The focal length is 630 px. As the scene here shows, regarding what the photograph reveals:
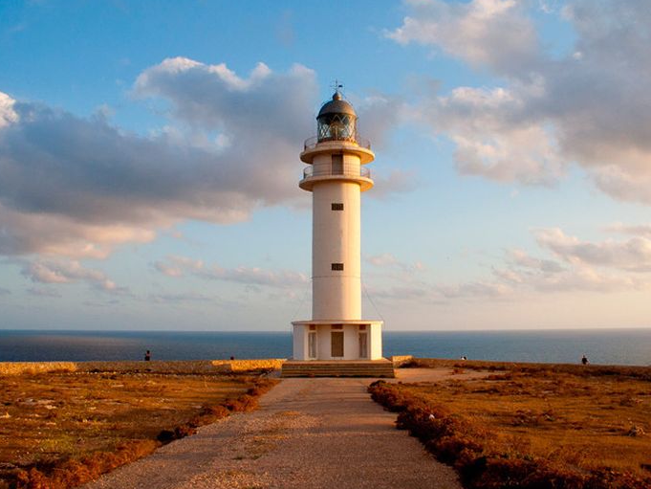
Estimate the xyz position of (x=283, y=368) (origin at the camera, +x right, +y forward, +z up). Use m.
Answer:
(-1.99, 29.72, -5.88)

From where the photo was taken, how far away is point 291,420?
14.6 m

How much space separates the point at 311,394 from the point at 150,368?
17.2 meters

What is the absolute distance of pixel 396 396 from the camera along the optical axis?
702 inches

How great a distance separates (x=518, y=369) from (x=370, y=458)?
85.4ft

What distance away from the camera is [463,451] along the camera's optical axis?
9888mm

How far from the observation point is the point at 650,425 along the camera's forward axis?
14.9 m

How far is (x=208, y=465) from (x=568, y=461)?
5.78 meters

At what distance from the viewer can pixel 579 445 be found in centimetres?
1195

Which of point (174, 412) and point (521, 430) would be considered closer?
point (521, 430)

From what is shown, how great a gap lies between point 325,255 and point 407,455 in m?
21.7

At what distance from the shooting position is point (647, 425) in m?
14.9

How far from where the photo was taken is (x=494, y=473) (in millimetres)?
8543

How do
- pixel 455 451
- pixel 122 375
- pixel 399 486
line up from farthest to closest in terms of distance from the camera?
pixel 122 375 → pixel 455 451 → pixel 399 486

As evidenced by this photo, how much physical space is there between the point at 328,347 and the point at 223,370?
6.59 m

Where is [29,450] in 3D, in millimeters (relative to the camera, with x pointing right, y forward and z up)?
(-5539, 11754, -3841)

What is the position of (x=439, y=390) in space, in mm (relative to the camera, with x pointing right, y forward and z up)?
(4129, 22758, -5306)

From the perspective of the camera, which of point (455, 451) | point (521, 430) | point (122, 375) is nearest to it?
point (455, 451)

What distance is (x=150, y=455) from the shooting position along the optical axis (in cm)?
1099

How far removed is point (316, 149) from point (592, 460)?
24.3m

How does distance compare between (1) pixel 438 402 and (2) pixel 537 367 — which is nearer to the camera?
(1) pixel 438 402

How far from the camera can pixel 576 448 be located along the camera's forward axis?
38.1 ft

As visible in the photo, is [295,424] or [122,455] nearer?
[122,455]
